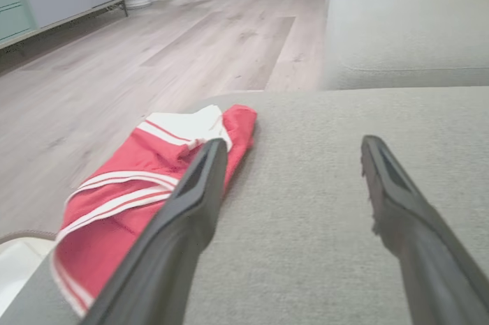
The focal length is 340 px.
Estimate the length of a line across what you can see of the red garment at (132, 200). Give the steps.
Physical span: about 22.9 cm
Opposite edges: (52, 271), (241, 106)
Apparent span = sqrt((241 - 52)^2 + (271 - 106)^2) = 251 px
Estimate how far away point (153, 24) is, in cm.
256.0
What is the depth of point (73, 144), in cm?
114.8
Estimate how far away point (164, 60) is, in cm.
183.7
